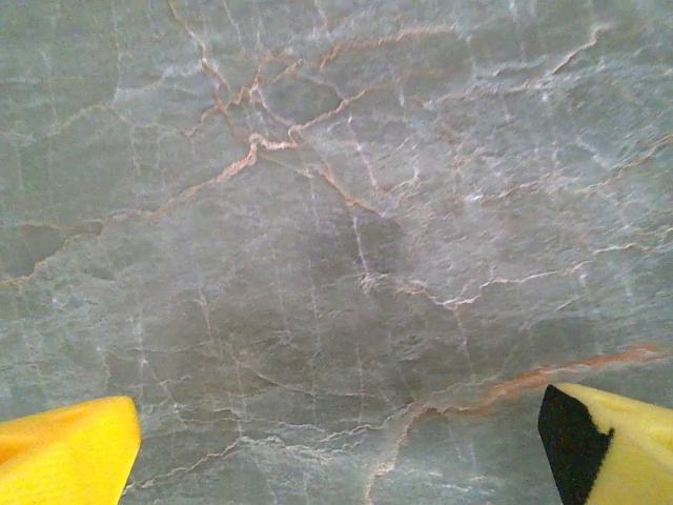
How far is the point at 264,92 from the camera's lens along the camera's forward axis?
125 mm

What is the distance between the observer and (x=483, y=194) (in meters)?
0.12

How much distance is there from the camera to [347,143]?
0.12m

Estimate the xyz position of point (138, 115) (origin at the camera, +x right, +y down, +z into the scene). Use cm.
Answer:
(-6.0, -4.3, 12.7)

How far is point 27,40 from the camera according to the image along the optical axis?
128mm

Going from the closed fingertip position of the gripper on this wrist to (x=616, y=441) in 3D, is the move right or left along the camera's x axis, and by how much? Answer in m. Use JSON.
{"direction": "right", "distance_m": 0.047}

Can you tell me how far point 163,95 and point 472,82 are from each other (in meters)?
0.09

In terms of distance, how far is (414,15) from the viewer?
12.4cm

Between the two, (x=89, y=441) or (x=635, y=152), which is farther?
(x=635, y=152)

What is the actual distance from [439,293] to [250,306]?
57mm

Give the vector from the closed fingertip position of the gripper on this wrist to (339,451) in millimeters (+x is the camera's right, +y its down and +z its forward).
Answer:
(1, 26, 32)

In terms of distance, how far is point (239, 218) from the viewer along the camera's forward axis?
0.414 ft

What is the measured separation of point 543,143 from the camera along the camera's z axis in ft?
0.40

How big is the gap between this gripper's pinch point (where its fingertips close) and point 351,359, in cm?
3.2

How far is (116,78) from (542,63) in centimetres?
13.0

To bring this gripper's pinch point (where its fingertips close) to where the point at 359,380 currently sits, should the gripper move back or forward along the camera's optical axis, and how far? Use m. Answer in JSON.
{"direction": "forward", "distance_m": 0.031}

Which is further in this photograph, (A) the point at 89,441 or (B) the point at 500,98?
(B) the point at 500,98

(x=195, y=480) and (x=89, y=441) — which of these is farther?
(x=195, y=480)

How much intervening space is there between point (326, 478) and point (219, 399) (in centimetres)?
4.1

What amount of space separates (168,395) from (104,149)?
79mm

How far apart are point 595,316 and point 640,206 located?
35mm

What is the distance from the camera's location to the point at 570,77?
12.2 centimetres

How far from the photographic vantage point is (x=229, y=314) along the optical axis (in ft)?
0.41

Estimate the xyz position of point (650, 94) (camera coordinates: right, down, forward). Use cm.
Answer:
(9.4, -4.7, 12.1)

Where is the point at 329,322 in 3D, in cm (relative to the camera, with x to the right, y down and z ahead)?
(-0.1, 2.1, 12.5)
